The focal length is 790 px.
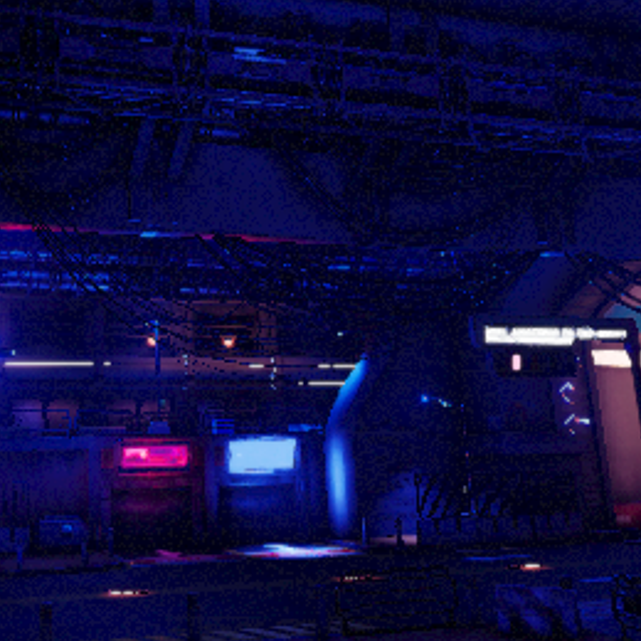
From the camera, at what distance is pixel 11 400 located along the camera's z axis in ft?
126

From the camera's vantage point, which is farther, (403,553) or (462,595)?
(403,553)

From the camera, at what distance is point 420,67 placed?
714 inches

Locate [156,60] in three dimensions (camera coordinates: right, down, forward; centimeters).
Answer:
(-273, -428, 1248)

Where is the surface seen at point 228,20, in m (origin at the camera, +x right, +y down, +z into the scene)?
(-1.89, -5.89, 15.17)

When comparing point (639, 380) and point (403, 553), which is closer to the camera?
point (639, 380)

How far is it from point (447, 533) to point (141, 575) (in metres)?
13.4

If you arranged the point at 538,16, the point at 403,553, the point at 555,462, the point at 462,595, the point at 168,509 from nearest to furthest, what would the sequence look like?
the point at 538,16 → the point at 462,595 → the point at 403,553 → the point at 168,509 → the point at 555,462

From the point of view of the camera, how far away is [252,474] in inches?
1466

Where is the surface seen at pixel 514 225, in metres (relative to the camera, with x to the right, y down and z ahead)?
(4.33, -2.32, 20.11)

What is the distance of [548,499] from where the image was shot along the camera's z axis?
37740 mm

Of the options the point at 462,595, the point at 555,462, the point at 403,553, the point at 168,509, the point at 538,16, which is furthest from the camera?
the point at 555,462

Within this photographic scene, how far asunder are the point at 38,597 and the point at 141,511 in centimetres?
1324

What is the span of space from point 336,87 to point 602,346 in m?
30.9

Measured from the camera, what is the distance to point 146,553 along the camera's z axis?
107 feet

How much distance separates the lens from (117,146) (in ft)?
52.2

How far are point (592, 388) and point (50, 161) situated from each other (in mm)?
31052

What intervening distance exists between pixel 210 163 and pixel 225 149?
515mm

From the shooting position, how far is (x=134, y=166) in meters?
15.7

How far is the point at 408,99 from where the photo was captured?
15.0m

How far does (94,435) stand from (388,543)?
522 inches

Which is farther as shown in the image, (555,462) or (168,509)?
(555,462)

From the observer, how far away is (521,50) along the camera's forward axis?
18722mm
